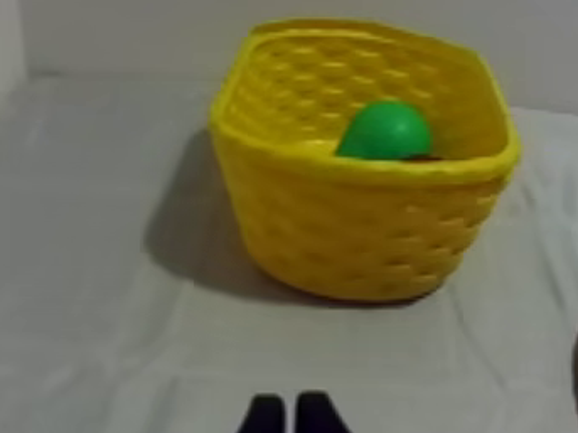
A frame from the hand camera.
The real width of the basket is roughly 16.6 centimetres.
